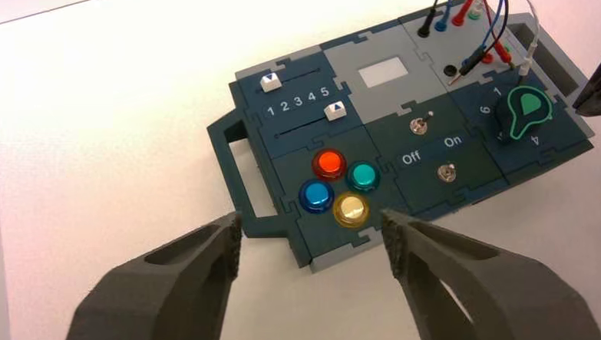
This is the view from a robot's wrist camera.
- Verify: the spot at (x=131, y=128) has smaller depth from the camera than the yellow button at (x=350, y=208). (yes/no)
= No.
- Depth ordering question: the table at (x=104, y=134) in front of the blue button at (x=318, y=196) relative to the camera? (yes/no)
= No.
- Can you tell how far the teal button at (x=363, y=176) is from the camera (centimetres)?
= 30.5
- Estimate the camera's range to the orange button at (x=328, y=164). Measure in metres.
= 0.309
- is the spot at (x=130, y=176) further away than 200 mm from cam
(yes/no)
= Yes.
